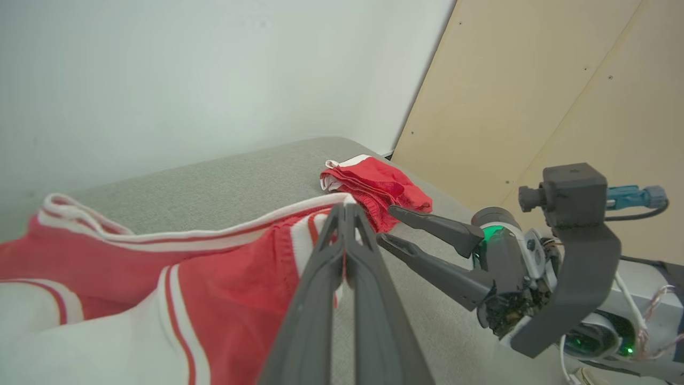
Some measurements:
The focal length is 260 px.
Camera-to-pale wooden panel at 561,95 range? Round it. Write numbers in words.
seventy-six centimetres
Please verify whether the lens is less than 90 centimetres from pixel 71,152.
yes
How far is pixel 71,152 from the pale wooden panel at 561,95? Round it. Write numbers in words.
one hundred sixteen centimetres
depth of pixel 347,135
Round it. Write numbers in words.
ninety-eight centimetres
I'm trying to tell which is farther from the camera, pixel 255,202 or pixel 445,151.
pixel 445,151
